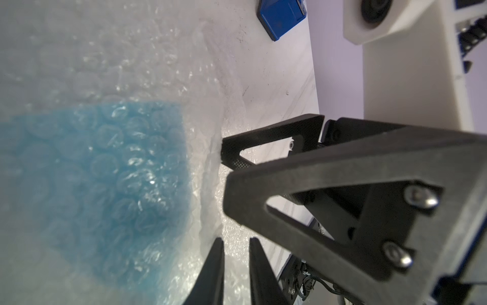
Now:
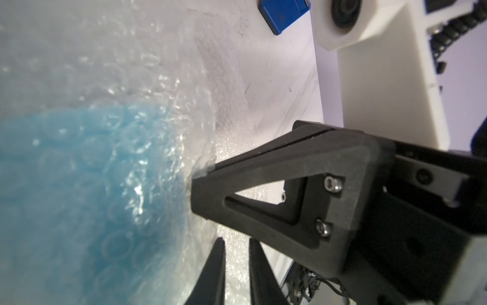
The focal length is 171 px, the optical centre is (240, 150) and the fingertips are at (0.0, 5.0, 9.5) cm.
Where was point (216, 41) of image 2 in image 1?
[216, 46]
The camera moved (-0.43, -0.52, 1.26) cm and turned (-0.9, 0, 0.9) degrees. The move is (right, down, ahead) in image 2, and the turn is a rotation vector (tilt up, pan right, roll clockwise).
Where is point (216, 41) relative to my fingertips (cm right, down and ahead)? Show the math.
Match in image 1: (216, 46)
Lens distortion: small
Without the rotation = (216, 46) rotated by (0.9, 0, -0.9) degrees = (214, 43)
Shift in x = 214 - 216 = -2 px, too small to triangulate
Depth ≈ 20.8 cm
Right of the camera ≈ -2.9 cm
Down from the camera ≈ -12.4 cm
Offset = (right, down, depth) - fingertips = (-2.9, -12.4, 20.8) - (0.0, 5.0, 9.5) = (-2.9, -17.4, 11.3) cm
Between the fingers? no
